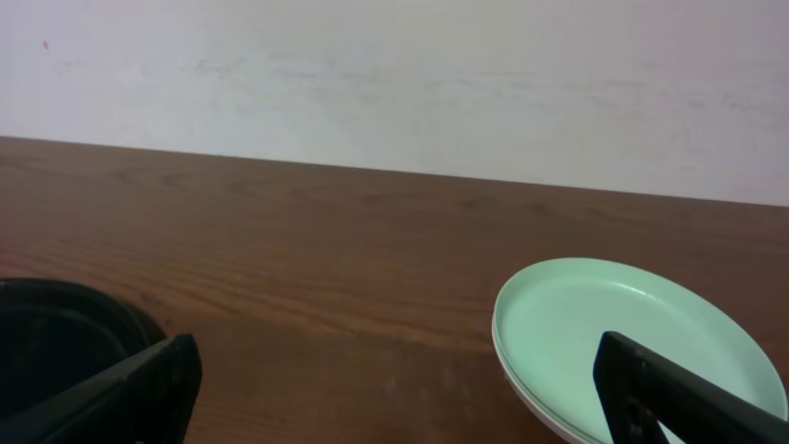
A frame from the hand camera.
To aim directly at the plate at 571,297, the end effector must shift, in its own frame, down.
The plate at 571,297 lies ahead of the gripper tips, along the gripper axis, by 224 mm.
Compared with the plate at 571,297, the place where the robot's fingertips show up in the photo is lower.
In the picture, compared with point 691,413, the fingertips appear higher.
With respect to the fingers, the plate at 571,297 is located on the right.
